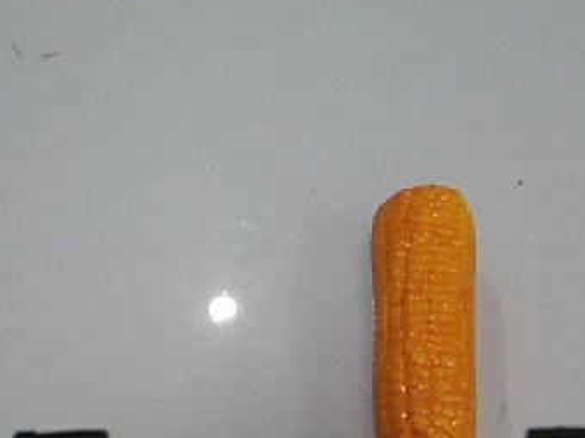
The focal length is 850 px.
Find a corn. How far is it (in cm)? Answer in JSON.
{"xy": [424, 232], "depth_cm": 34.0}
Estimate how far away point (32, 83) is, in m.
0.484
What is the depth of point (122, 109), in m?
0.464
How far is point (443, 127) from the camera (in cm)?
43.0
